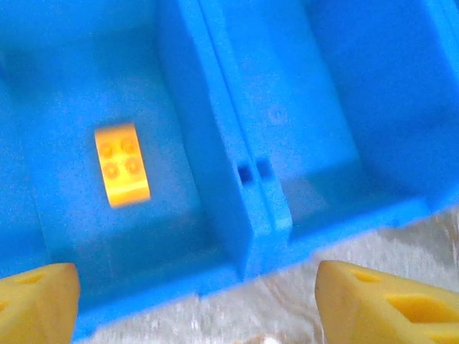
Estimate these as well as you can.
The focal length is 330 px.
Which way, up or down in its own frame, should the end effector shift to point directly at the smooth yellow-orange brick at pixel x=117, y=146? down
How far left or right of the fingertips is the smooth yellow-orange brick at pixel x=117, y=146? 5.9 centimetres to the left
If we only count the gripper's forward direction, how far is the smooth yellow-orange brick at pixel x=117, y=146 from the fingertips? 16.2 centimetres
